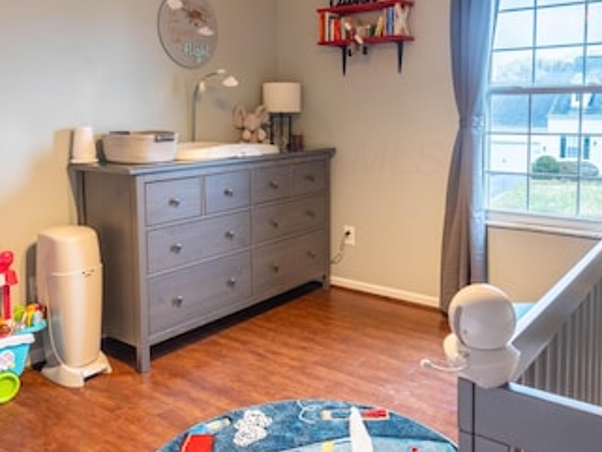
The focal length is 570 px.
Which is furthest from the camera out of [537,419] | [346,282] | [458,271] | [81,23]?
[346,282]

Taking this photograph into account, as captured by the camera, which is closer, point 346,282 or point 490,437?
point 490,437

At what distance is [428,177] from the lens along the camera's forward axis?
11.1 feet

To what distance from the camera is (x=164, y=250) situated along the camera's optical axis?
274 cm

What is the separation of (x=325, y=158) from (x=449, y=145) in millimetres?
817

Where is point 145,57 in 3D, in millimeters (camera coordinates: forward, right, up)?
(3069, -844, 924)

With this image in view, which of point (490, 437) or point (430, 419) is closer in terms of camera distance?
point (490, 437)

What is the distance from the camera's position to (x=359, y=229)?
3.73 metres

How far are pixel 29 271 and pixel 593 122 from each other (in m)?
2.84

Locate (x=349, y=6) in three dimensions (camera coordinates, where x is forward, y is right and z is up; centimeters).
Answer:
(335, 30, 134)

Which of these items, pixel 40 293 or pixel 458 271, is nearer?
pixel 40 293

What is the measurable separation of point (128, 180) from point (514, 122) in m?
2.04

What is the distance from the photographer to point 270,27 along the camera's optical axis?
3.81m

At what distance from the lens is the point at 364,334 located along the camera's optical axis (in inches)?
122

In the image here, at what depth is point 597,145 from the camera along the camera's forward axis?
2846 millimetres

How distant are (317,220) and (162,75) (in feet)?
4.29

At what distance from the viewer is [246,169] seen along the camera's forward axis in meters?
3.10

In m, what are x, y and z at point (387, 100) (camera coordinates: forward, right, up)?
(3.43, 0.53, 0.77)

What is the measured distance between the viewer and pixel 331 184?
379 centimetres

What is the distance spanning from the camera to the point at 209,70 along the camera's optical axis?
11.2 ft

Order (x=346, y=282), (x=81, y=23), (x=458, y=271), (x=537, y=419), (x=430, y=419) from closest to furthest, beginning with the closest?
(x=537, y=419), (x=430, y=419), (x=81, y=23), (x=458, y=271), (x=346, y=282)

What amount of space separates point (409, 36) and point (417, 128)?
54cm

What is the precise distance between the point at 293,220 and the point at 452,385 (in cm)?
138
